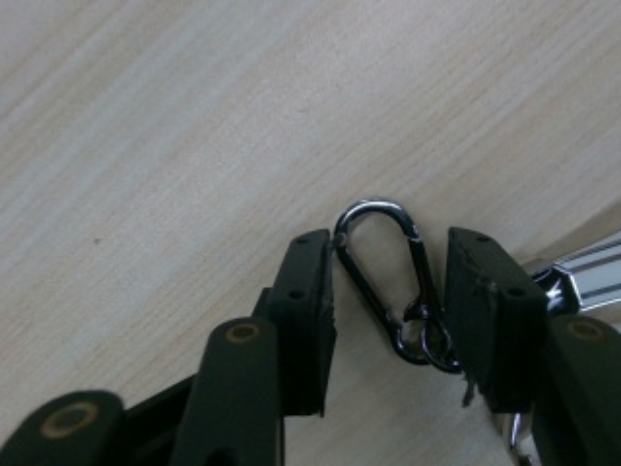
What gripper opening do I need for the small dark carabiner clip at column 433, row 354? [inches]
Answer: My estimate is 0.7 inches.
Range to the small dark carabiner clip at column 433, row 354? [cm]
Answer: Approximately 11.6 centimeters.
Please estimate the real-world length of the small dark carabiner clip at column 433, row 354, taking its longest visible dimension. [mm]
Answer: It measures roughly 49 millimeters.
